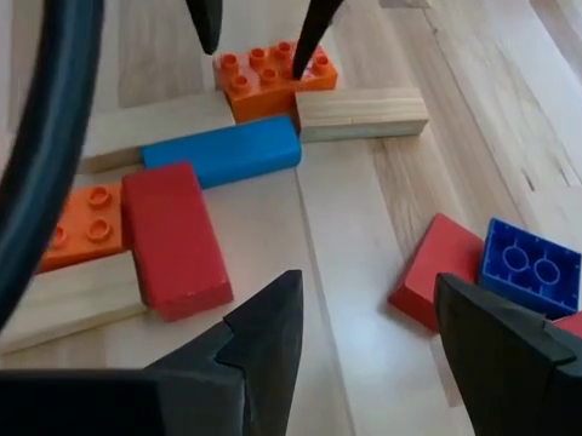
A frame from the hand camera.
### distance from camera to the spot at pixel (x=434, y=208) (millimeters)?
210

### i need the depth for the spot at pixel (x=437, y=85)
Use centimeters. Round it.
25

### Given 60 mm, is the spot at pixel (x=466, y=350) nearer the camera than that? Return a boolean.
false

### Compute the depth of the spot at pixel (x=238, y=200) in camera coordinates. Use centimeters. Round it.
21

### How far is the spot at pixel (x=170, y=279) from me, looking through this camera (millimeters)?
156

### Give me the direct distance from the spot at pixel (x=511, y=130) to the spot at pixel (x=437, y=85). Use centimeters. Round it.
6

